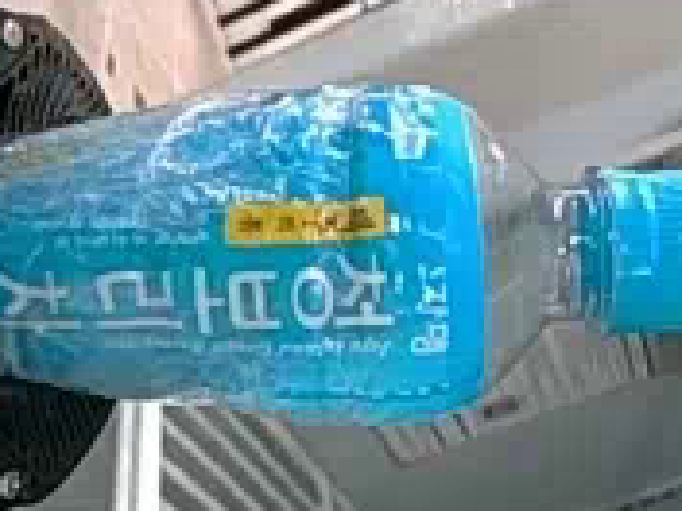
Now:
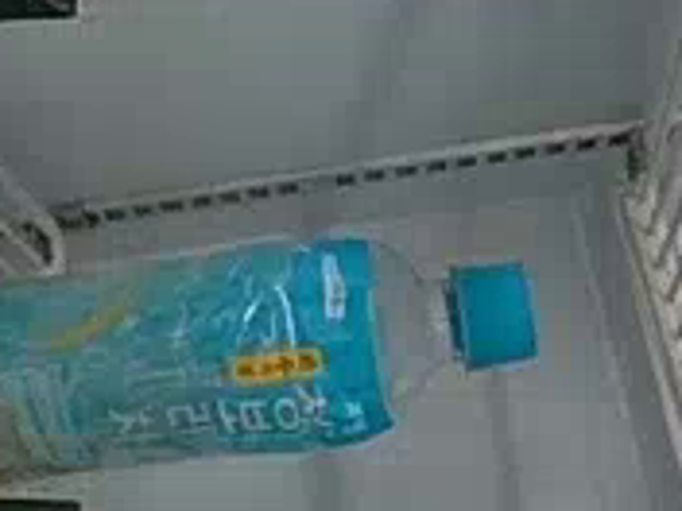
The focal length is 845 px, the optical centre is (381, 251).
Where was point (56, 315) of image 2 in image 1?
out of view
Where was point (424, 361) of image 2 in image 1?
out of view
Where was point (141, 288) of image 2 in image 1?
out of view
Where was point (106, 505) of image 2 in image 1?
out of view
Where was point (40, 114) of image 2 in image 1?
out of view
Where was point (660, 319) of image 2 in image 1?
out of view
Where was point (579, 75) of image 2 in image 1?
out of view
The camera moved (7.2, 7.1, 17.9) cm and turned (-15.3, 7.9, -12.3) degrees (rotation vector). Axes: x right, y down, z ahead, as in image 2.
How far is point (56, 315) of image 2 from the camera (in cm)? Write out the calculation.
Same point in image 1: out of view, so can't triangulate
Depth by eye ≈ 23.4 cm
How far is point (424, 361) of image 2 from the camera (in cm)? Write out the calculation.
Same point in image 1: out of view, so can't triangulate
Depth by eye ≈ 24.2 cm
